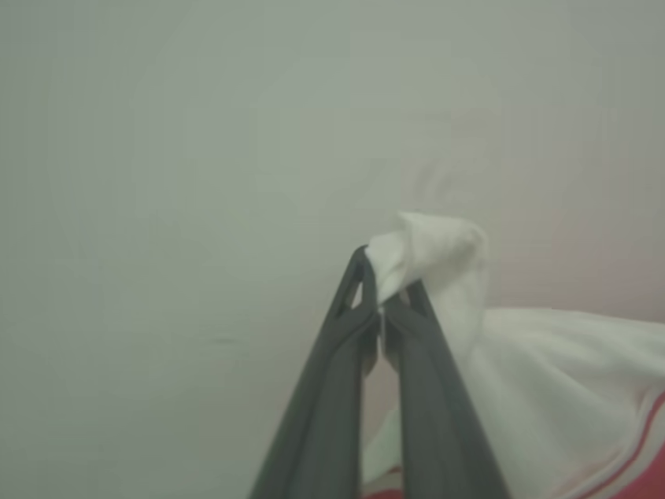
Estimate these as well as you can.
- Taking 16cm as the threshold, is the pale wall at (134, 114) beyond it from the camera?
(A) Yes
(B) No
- (A) Yes
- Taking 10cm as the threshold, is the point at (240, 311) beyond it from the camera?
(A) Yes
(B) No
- (A) Yes
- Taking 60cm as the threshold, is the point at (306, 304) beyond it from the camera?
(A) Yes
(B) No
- (B) No
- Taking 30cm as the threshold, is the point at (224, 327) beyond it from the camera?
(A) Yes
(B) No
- (B) No
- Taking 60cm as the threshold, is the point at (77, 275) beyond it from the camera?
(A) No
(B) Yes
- (A) No
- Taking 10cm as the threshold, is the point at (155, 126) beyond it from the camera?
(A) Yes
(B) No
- (A) Yes
